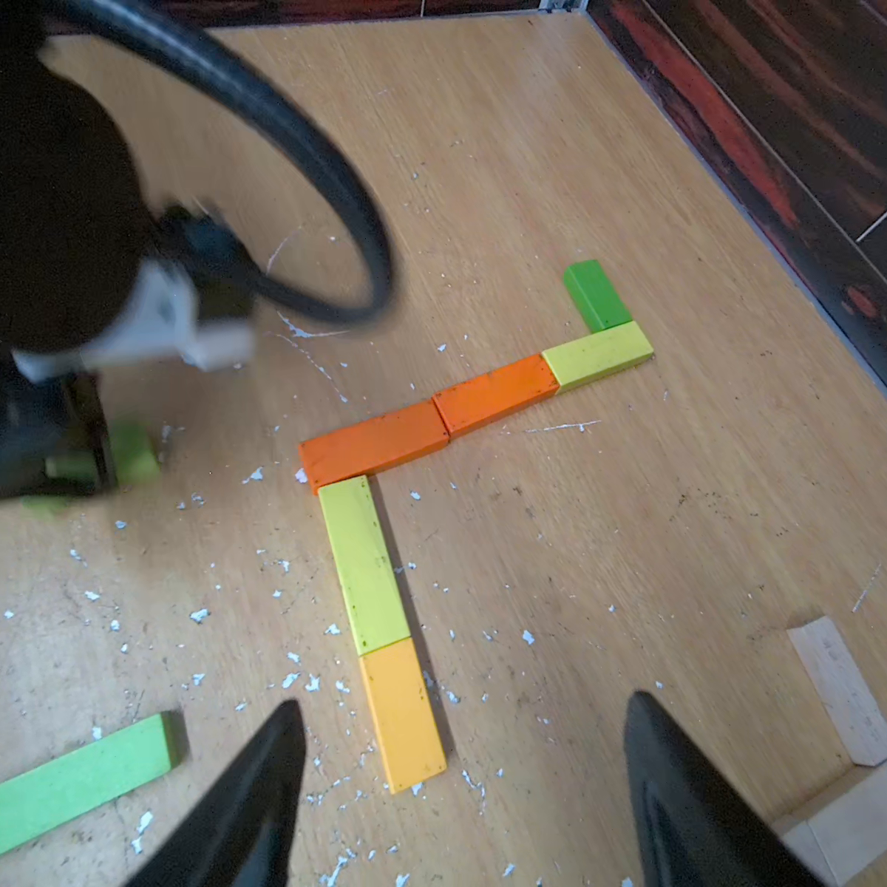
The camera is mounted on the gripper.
distance, fingertips to the loose green block at (71, 783): 8.9 inches
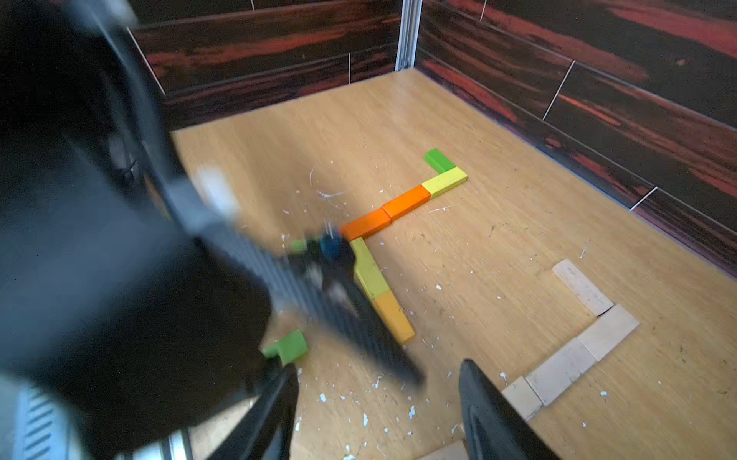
distance, fingertips to the yellow-green block at (368, 270): 10.3 inches
